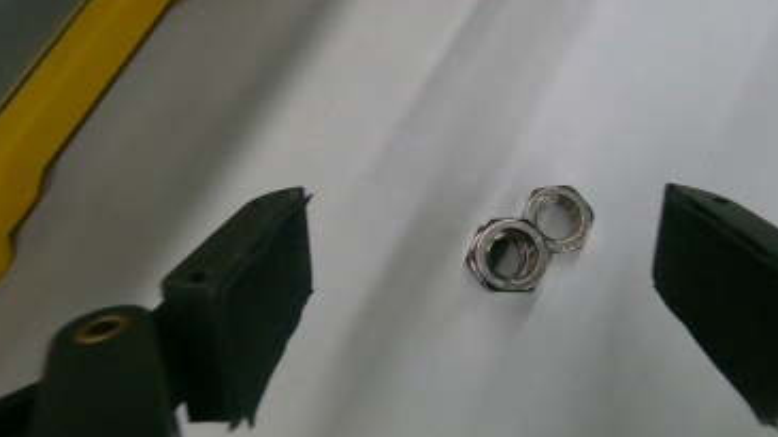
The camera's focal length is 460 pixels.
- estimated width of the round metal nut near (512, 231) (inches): 1.0
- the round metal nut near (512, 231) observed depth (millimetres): 139
